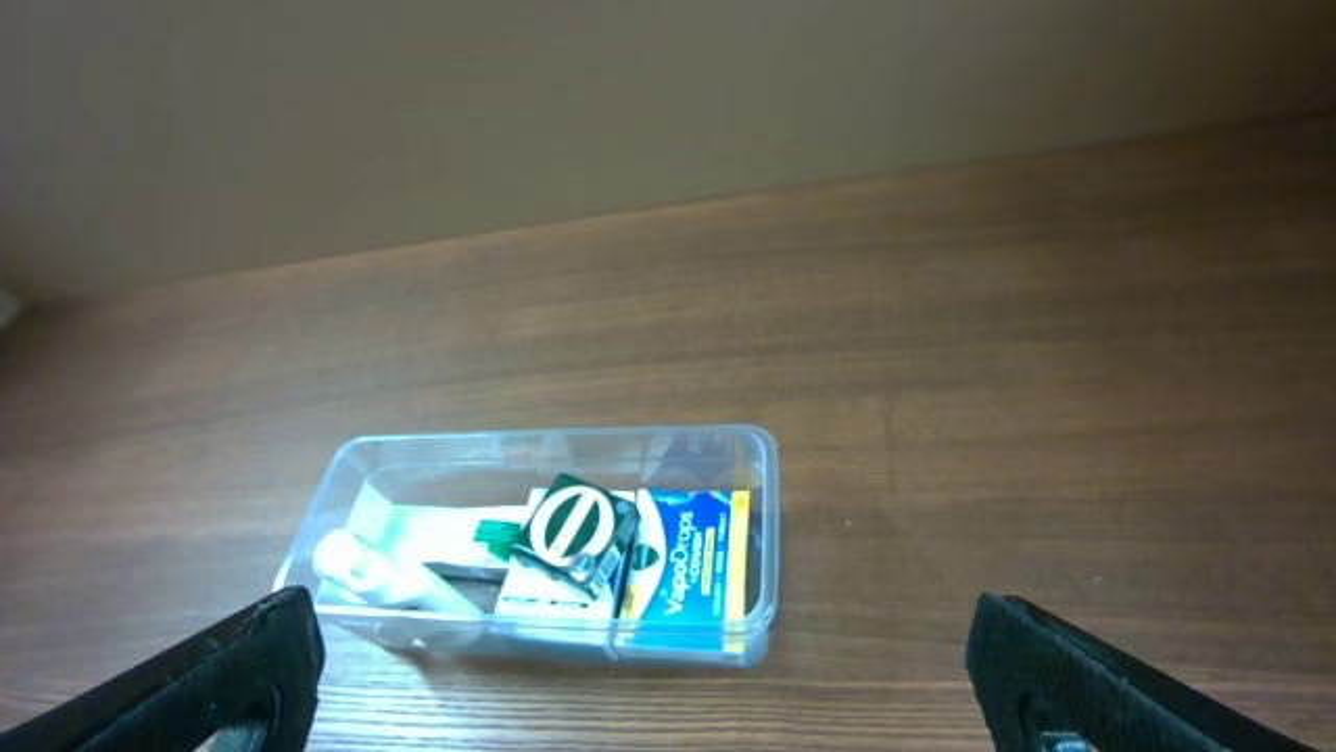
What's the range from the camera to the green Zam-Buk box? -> 17 inches
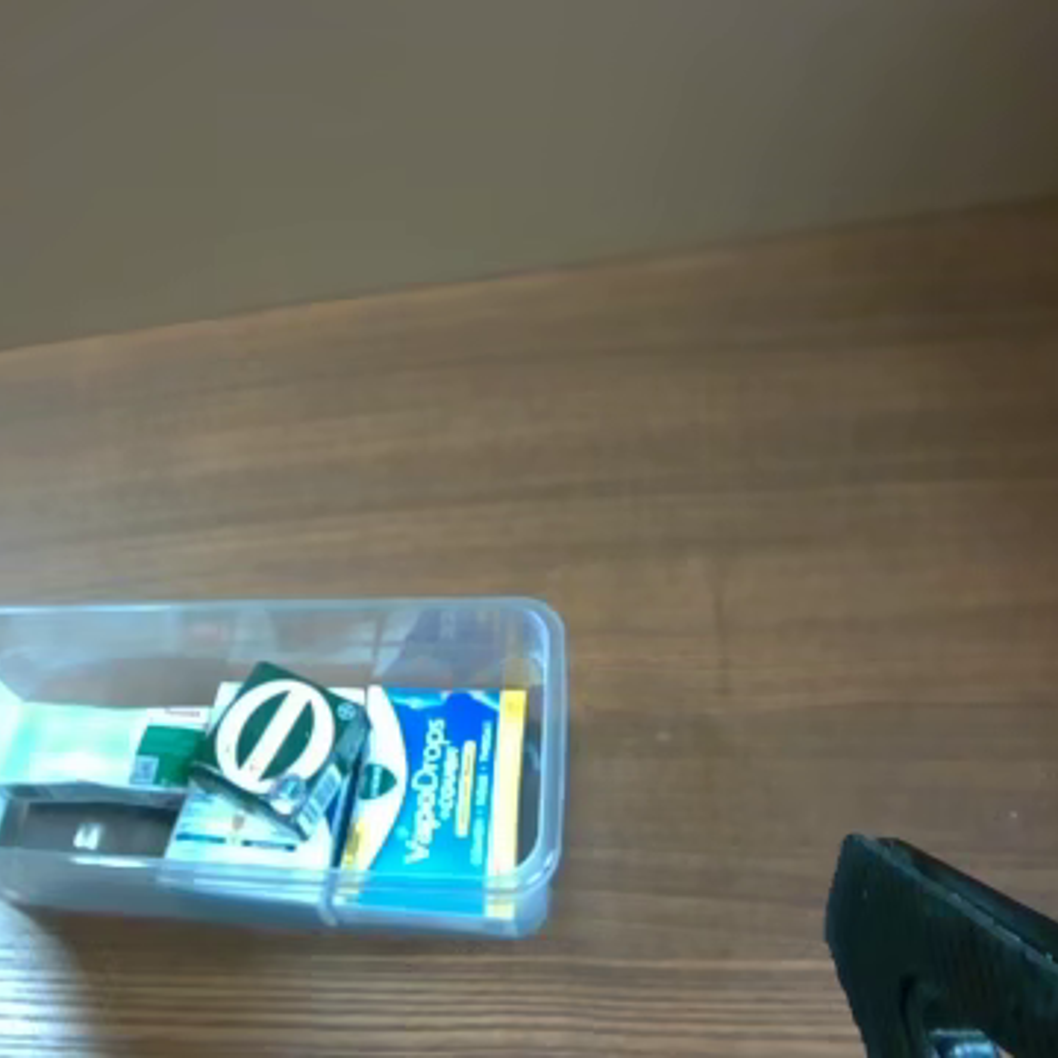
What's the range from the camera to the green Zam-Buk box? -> 17 inches
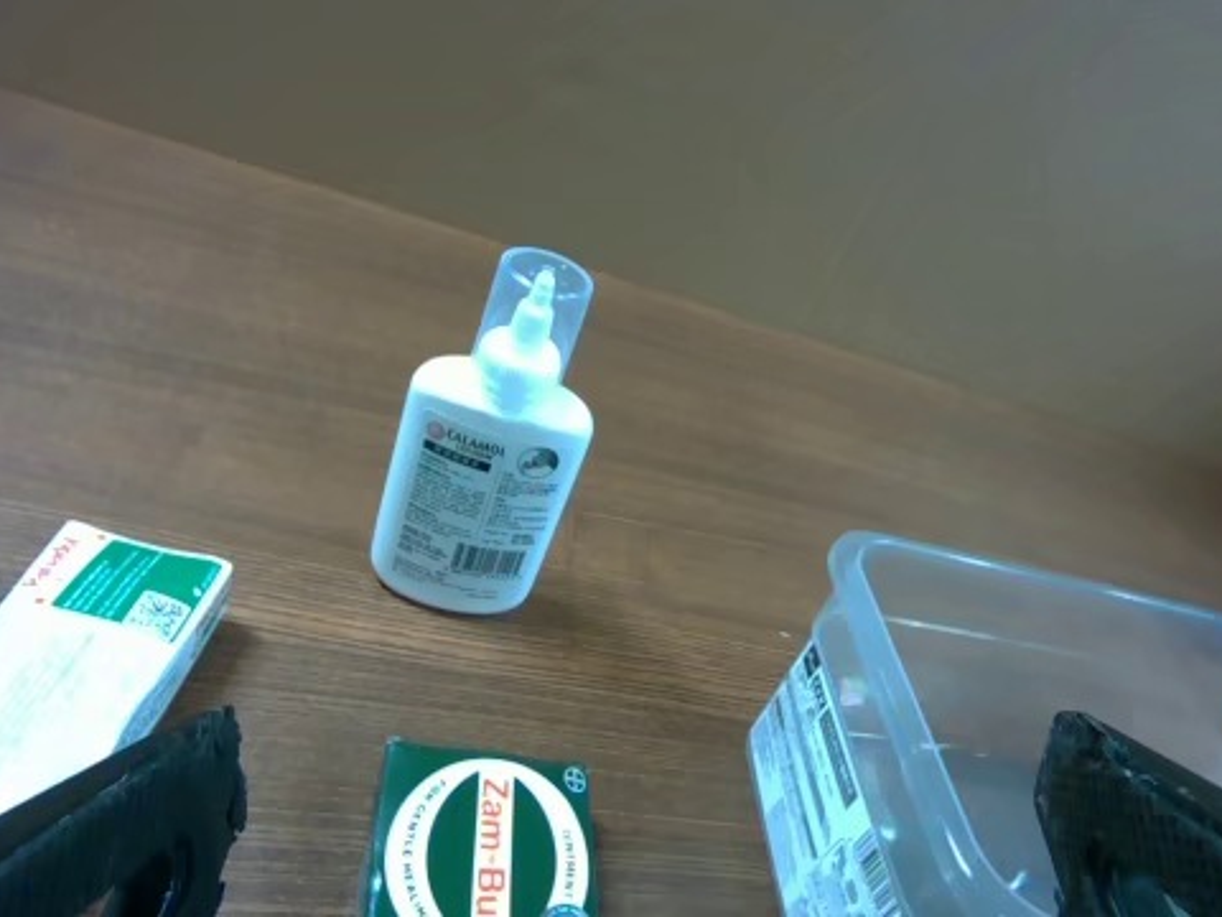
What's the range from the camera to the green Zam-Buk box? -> 9 inches
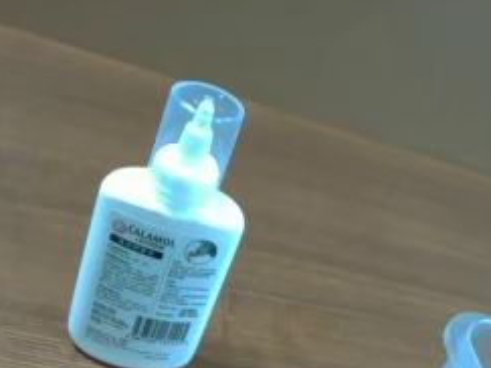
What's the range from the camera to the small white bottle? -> 10 inches
